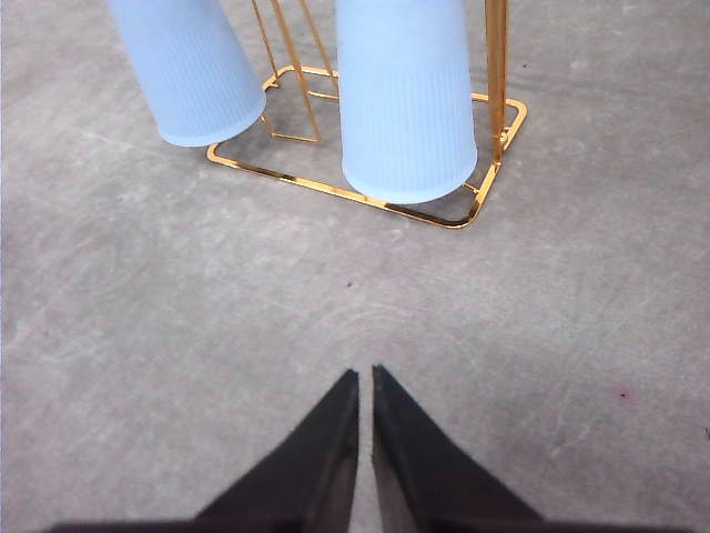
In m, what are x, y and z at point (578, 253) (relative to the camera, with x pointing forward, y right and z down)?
(0.296, 0.126, -0.007)

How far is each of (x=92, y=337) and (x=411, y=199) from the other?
0.728ft

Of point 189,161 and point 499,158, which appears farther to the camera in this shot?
point 189,161

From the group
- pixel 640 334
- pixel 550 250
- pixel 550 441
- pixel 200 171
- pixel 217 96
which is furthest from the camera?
pixel 200 171

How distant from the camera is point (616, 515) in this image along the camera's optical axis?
0.712ft

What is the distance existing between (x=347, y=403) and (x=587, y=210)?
261 millimetres

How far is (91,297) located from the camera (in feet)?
1.135

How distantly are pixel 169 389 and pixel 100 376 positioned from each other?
0.161 ft

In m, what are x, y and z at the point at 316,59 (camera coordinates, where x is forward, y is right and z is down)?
(0.472, -0.045, -0.193)

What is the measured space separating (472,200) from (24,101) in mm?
484

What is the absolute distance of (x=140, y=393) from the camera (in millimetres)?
294

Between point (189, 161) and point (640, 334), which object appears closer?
point (640, 334)

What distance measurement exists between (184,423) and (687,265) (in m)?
0.291

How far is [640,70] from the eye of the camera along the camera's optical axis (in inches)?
14.98

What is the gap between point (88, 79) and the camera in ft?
1.733

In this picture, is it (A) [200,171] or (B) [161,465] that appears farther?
(A) [200,171]

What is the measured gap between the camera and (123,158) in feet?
1.425

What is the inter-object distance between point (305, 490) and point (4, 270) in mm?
402

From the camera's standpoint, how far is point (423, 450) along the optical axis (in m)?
0.084

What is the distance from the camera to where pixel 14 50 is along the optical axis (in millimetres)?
608

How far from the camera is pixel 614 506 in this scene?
8.63 inches

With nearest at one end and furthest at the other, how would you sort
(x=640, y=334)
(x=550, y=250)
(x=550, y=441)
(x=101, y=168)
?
(x=550, y=441)
(x=640, y=334)
(x=550, y=250)
(x=101, y=168)

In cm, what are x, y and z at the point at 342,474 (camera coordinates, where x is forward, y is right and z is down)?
(8.7, -0.4, 3.6)
